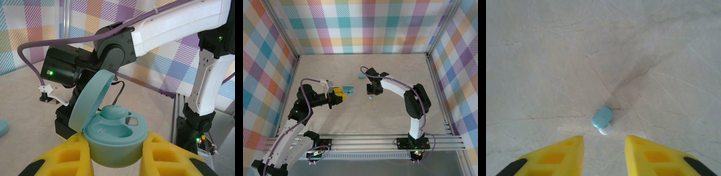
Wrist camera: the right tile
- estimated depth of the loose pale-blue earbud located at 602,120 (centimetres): 14
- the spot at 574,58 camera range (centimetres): 14
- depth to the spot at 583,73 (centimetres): 14
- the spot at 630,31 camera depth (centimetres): 12
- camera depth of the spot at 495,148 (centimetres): 18
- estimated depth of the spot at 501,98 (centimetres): 16
